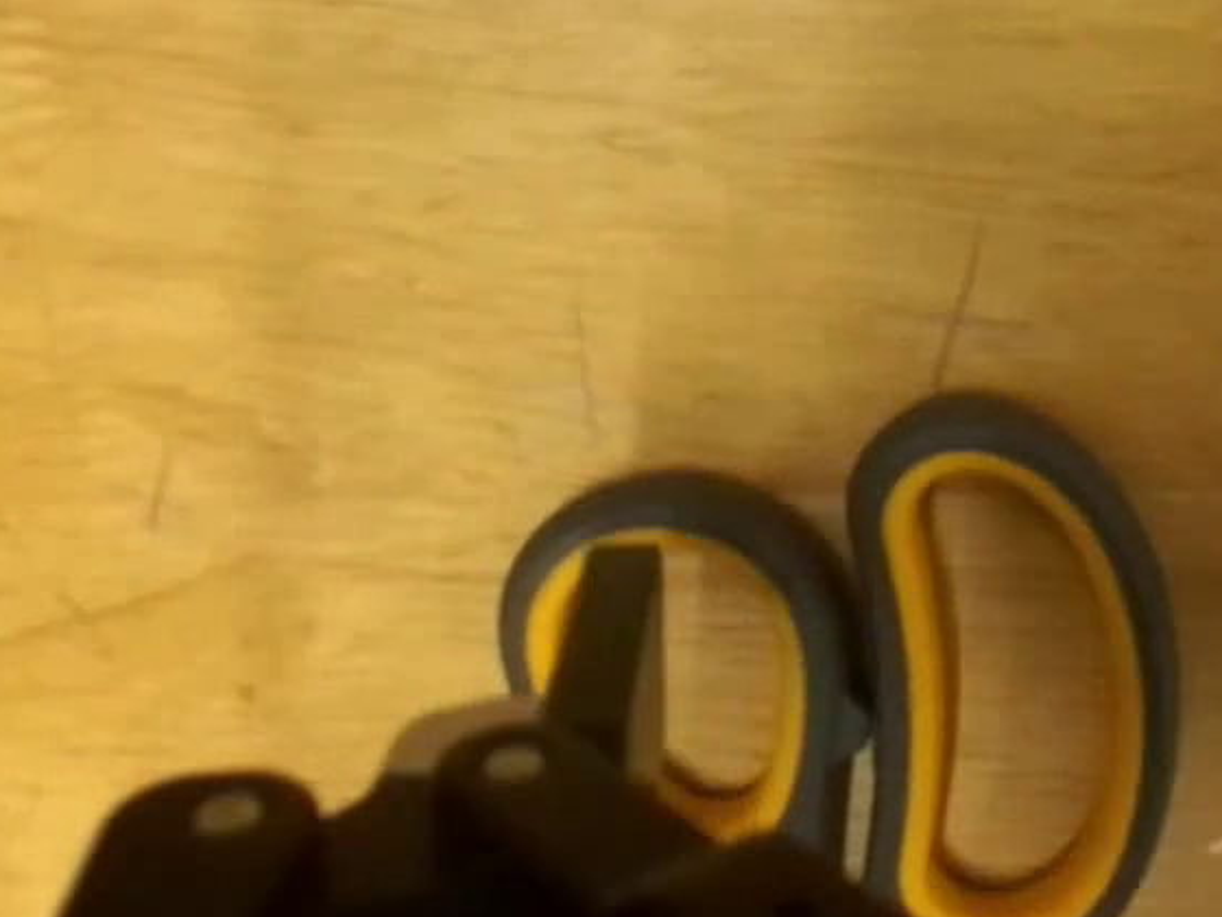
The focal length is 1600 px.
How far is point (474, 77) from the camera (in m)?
0.17
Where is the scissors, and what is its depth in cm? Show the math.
Pixel: (871, 651)
Edge pixels: (586, 493), (1175, 762)
Size in pixels = √((1175 - 586)² + (762 - 493)²) = 648 px
Physical size ≈ 7.3 cm
Distance from the camera = focal length · physical size / size in pixels = 1600 · 7.3 / 648 = 18.0 cm
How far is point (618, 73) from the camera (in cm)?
17.3
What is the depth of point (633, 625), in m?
0.14
